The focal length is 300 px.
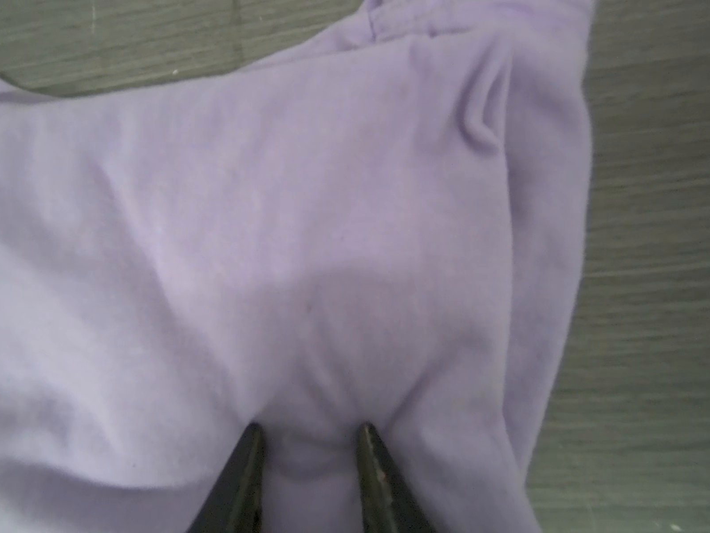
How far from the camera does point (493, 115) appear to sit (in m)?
0.096

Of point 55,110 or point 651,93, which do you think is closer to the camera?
point 55,110

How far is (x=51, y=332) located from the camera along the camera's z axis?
0.077 m

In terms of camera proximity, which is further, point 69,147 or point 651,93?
point 651,93

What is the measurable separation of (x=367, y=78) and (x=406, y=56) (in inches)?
0.57

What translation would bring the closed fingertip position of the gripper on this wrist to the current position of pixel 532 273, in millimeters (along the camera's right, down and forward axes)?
(65, -49, 3)

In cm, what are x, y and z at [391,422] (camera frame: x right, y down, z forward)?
(1.0, 4.2, 8.7)

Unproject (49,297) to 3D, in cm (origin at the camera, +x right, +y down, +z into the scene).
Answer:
(-9.1, 0.8, 7.8)

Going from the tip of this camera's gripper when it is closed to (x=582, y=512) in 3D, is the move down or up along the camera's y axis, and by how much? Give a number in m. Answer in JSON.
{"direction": "down", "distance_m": 0.020}

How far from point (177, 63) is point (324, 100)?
69mm

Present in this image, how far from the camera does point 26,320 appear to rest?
7.7cm

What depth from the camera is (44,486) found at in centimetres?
7.4

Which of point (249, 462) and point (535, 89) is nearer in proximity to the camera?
point (249, 462)

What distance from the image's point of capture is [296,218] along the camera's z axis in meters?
0.088

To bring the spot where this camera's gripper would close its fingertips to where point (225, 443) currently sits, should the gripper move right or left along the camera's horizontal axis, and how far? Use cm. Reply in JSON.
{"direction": "left", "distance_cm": 2.5}

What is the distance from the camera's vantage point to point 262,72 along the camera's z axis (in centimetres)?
9.5

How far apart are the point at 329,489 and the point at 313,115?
0.343 ft

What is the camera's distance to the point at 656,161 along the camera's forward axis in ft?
0.367

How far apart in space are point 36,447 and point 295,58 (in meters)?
0.145

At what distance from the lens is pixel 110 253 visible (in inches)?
3.18

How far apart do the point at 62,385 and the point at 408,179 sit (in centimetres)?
11.6

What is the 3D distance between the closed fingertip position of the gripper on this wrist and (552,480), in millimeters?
75

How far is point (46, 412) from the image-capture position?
0.075 meters

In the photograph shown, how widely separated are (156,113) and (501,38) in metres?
0.111

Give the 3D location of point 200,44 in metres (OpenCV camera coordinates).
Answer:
(-0.062, -0.083, 0.112)
